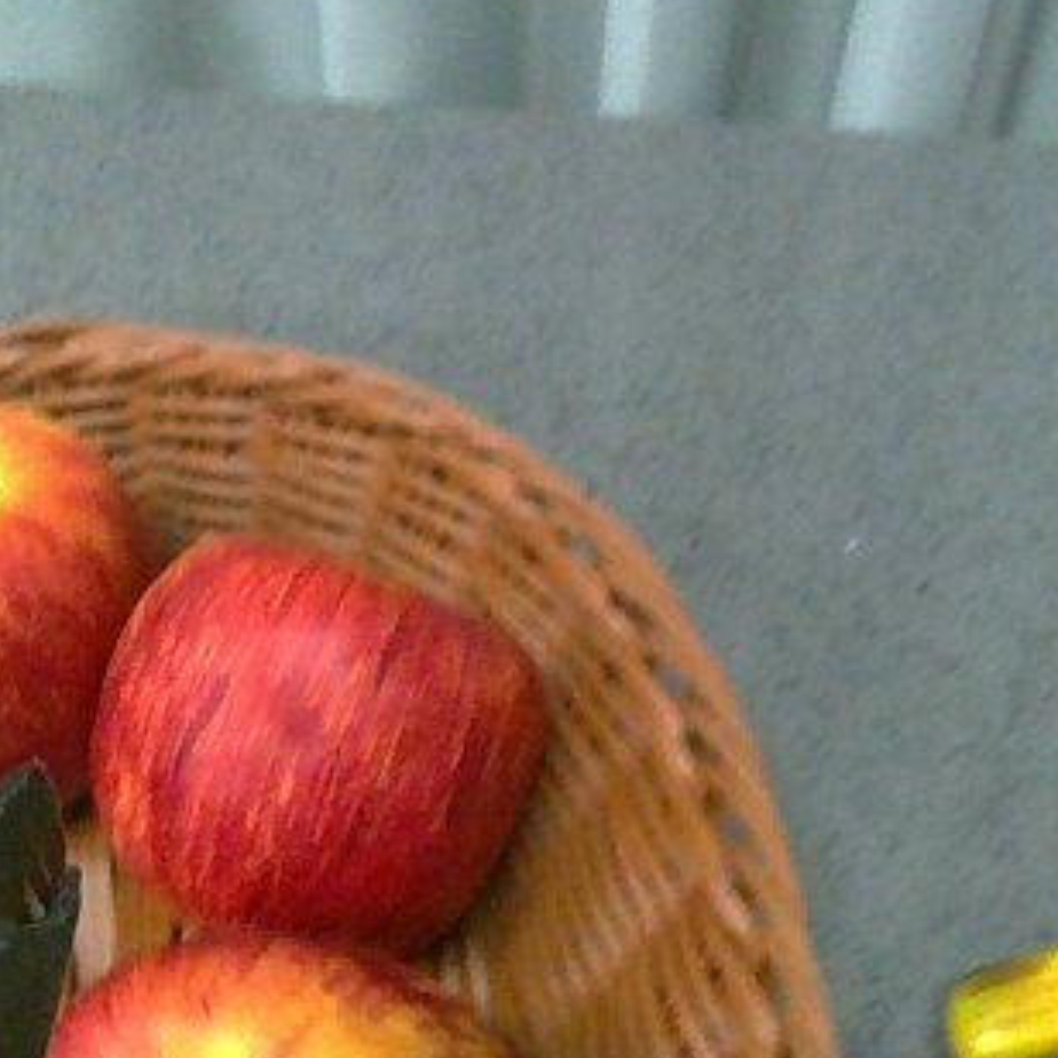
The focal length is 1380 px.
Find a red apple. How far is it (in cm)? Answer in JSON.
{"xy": [317, 736], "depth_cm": 19.2}
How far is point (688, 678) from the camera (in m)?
0.22
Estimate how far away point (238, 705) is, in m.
0.19
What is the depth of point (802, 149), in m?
0.48
